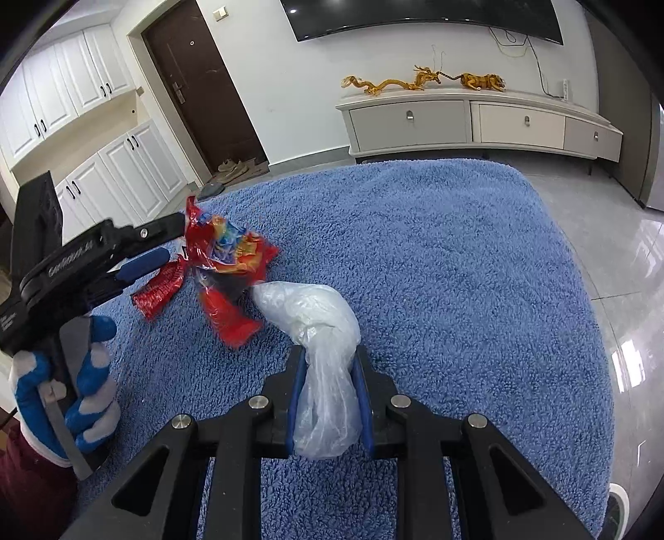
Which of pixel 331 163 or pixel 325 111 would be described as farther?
pixel 331 163

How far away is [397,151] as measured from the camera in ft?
3.650

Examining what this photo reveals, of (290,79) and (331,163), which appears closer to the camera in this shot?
(290,79)

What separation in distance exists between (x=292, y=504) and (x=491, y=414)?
0.336 ft

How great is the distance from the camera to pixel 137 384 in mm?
165

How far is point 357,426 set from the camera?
0.085 m

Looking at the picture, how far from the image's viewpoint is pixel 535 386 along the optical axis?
8.7 centimetres

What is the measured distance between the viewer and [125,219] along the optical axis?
152.0 centimetres

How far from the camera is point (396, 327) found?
0.135m

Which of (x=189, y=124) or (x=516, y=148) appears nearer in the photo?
(x=516, y=148)

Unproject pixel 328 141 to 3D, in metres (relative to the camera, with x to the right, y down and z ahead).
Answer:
(0.003, -0.919, 1.396)

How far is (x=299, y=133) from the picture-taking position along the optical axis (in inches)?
54.37

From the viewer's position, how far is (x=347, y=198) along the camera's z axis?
0.227 metres

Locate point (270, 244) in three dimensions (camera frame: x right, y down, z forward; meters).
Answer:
(-0.049, -0.038, 0.213)

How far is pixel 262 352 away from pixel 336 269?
0.244 feet

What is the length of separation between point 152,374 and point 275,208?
0.203 meters

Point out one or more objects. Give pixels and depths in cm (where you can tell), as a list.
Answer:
- striped red wrapper (160, 290): 21.0 cm
- blue-and-white glove (89, 379)
- bright red wrapper (228, 257): 15.8 cm

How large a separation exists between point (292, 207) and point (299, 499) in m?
0.242
